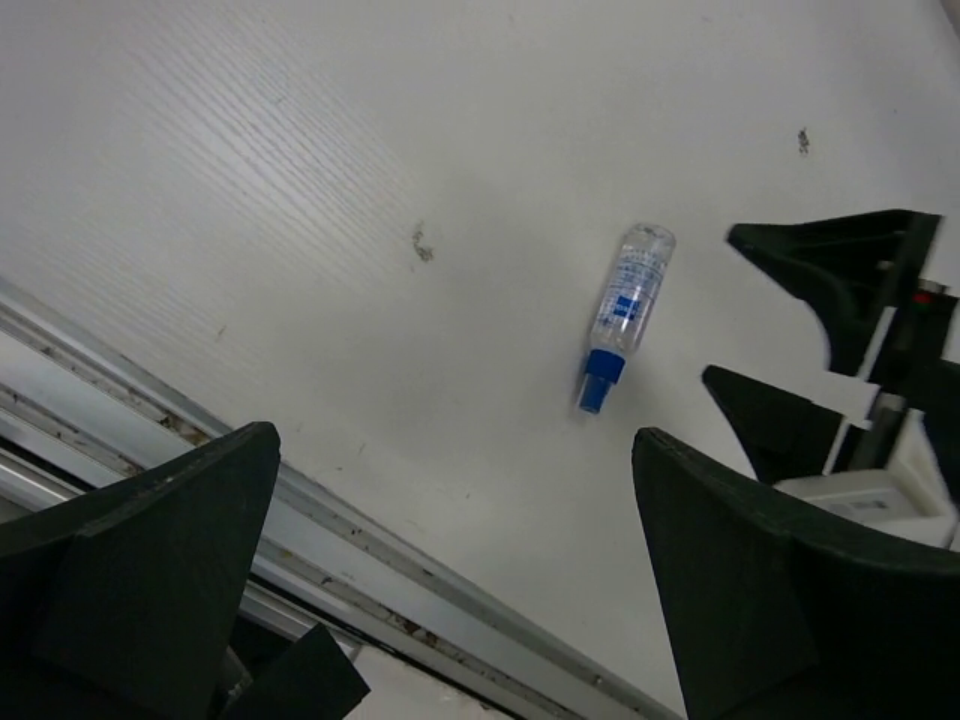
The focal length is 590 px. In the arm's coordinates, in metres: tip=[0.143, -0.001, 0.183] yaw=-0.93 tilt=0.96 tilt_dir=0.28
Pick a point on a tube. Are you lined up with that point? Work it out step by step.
Tube: pixel (623, 308)
Where the gripper would land if lowered straight down: (312, 399)
Offset right in the image ≈ 0.184 m
Offset up in the image ≈ 0.053 m
Image right, in the arm's axes = (cos(yaw), sin(yaw)) = (cos(-0.93), sin(-0.93)) = (0.598, -0.802)
Image up, in the arm's axes = (-sin(yaw), cos(yaw)) = (0.802, 0.598)
Move = offset right · image right + offset up · image up = 0.184 · (0.598, -0.802) + 0.053 · (0.802, 0.598) = (0.153, -0.116) m
Goal = tip + move = (0.143, -0.001) + (0.153, -0.116) = (0.296, -0.117) m
Distance to move = √(0.153² + (-0.116)²) = 0.192 m
Lined up (within 0.02 m)? 0.192 ≥ 0.02, so no
